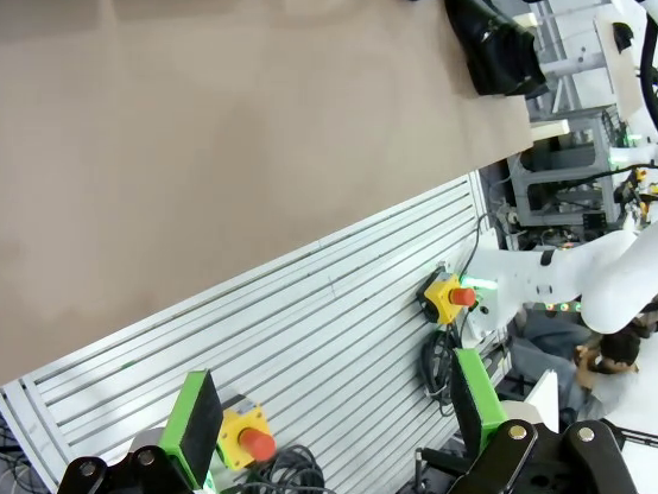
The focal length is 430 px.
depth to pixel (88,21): 333 mm
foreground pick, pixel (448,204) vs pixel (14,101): Pixel (14,101)
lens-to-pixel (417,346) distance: 865 mm
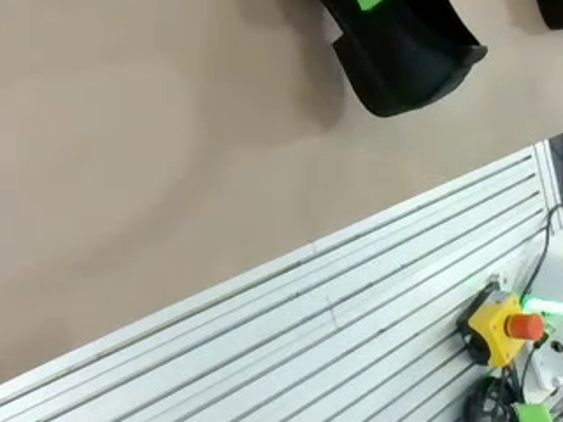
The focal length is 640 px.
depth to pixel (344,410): 715 mm
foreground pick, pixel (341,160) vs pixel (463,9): Pixel (341,160)
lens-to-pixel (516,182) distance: 937 mm
